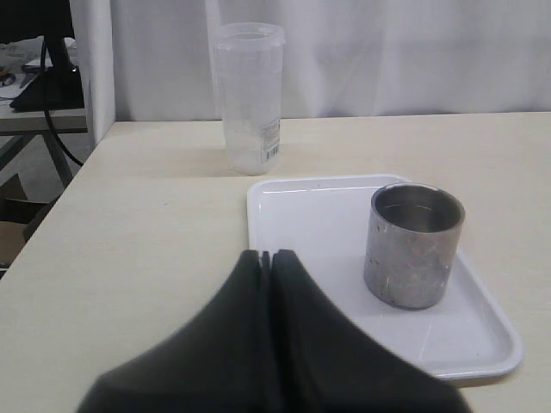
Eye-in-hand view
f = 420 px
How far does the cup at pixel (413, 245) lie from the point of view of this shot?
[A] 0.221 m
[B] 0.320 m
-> [B]
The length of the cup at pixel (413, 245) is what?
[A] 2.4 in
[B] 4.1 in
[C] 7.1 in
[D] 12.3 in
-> [B]
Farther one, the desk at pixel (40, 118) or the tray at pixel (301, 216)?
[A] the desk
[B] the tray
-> [A]
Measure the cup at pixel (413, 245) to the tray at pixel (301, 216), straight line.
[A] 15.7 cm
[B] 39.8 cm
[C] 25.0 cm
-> [A]
